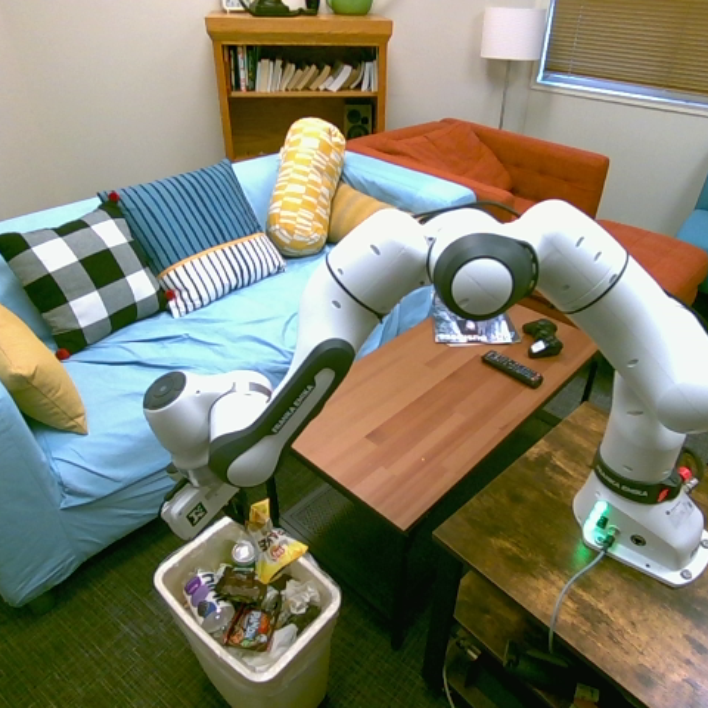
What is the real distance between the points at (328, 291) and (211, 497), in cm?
41.1
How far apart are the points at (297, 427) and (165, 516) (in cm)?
28.2
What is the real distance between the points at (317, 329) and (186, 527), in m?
0.40
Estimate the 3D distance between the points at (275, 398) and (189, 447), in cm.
17.7
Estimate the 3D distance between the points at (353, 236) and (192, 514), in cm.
49.7
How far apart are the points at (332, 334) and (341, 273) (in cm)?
7.5
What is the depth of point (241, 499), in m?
0.99
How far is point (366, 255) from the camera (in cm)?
71.0
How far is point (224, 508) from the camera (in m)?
0.97
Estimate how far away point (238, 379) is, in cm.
84.0
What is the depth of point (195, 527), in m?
0.91
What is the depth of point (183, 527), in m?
0.89
